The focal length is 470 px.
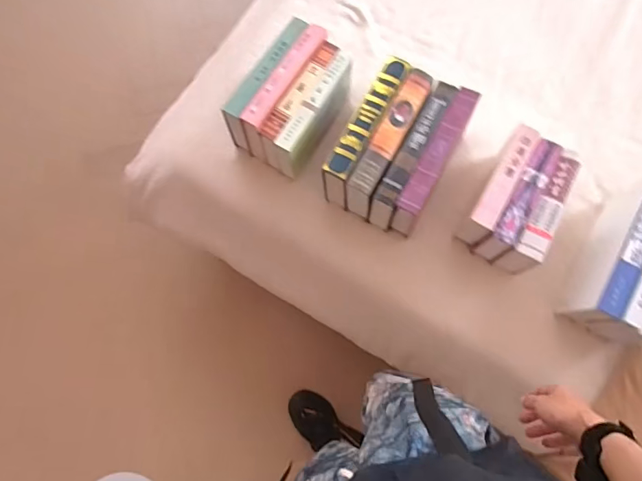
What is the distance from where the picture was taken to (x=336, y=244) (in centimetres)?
105.4

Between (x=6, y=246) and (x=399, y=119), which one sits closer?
(x=399, y=119)

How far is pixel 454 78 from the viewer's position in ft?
3.545

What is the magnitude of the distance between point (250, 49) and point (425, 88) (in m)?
0.489

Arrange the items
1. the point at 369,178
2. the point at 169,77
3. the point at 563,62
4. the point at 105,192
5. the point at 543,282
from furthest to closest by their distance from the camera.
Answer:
the point at 105,192 > the point at 169,77 > the point at 563,62 > the point at 543,282 > the point at 369,178

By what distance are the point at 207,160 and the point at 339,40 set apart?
0.428 metres

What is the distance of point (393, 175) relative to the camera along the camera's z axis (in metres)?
0.830

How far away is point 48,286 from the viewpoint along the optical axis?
79.63 inches

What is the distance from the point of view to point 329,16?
1.113 m

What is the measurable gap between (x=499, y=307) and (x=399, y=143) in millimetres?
398

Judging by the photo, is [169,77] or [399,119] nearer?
[399,119]

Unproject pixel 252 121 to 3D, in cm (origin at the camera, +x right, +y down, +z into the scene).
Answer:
(-12.8, -22.2, 85.4)

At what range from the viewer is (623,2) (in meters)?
1.080

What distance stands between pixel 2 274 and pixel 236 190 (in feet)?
4.709

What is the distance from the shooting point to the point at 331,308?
113.3 cm

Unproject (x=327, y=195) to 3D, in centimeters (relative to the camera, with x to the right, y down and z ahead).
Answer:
(1.3, -9.7, 99.3)

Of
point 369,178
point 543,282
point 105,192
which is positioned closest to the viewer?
point 369,178

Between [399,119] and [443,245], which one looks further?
[443,245]

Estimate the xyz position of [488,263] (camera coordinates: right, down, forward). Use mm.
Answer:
(342, 46, 962)

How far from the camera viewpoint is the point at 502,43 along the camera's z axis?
1.081 metres

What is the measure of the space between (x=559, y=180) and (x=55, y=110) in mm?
1983

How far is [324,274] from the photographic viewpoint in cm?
110.4

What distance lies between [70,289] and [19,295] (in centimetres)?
20.0
